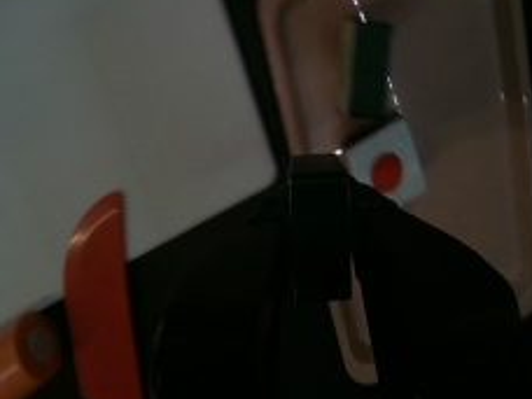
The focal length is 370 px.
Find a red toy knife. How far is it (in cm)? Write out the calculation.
Pixel: (96, 285)
Edge pixels: (71, 330), (131, 323)
Size in the image = √((131 − 71)² + (330 − 323)²) = 60 px
Actual size ≈ 3.8 cm
Distance = focal length × actual size ÷ size in the image = 370 × 3.8 ÷ 60 = 23.4 cm
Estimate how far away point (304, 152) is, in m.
0.22
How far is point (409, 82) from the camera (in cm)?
22.0
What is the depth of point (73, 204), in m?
0.22
